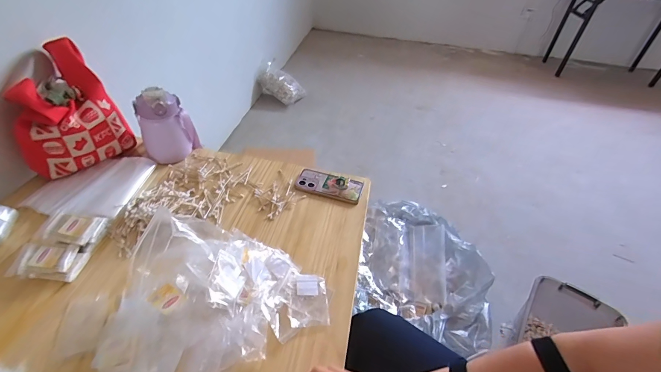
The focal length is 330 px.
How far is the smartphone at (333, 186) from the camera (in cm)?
80.2
